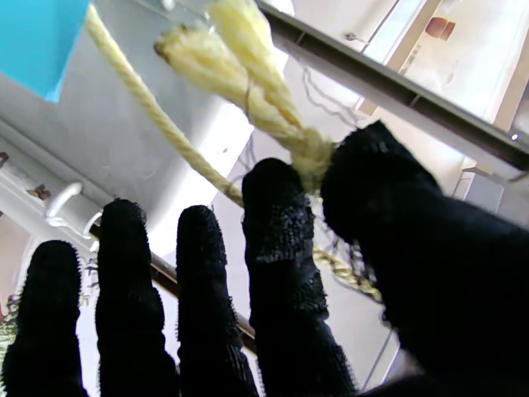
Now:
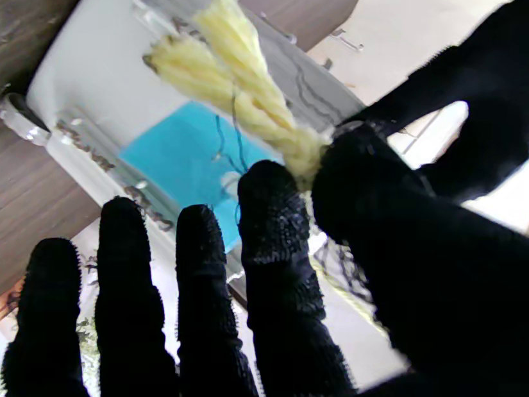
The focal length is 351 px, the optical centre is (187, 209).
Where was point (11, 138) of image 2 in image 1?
out of view
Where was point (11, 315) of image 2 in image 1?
out of view
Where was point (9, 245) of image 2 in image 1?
out of view
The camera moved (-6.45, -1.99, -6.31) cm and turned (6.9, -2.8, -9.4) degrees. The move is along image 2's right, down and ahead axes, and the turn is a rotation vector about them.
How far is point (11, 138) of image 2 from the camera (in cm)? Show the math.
Match in image 1: out of view, so can't triangulate
Estimated depth ~ 39.1 cm
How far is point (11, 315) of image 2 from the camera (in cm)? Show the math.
Match in image 1: out of view, so can't triangulate
Estimated depth ~ 57.7 cm
